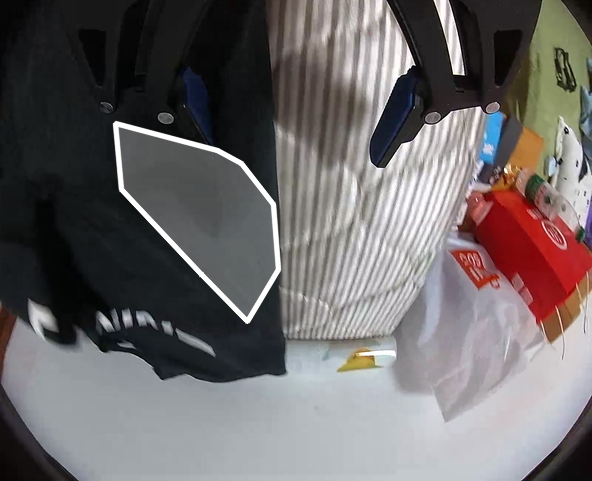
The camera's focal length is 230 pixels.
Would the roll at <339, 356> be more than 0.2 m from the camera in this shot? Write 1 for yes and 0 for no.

1

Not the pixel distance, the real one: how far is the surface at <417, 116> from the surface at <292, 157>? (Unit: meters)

0.097 m

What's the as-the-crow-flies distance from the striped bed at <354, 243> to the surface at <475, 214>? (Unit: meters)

0.326 m

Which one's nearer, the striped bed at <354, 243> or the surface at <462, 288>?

the striped bed at <354, 243>

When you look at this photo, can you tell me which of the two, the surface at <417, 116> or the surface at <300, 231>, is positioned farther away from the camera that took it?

the surface at <300, 231>

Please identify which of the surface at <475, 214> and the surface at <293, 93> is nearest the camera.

the surface at <293, 93>

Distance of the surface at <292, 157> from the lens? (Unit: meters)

0.154 m

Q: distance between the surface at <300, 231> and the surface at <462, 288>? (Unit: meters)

0.277 m

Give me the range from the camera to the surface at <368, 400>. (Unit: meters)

0.261 m

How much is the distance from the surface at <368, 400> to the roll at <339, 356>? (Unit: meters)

0.103 m

